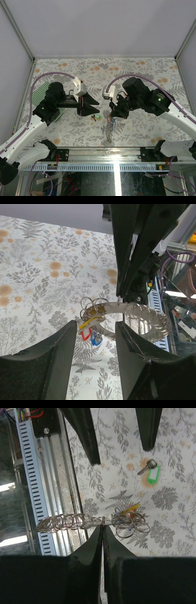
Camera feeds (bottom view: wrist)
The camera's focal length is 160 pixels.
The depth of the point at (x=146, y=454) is 39.2 centimetres.
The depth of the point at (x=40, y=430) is 42.3 centimetres.
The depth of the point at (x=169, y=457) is 38.4 centimetres.
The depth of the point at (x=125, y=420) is 39.8 centimetres.
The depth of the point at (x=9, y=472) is 44.6 centimetres.
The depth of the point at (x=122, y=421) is 40.0 centimetres.
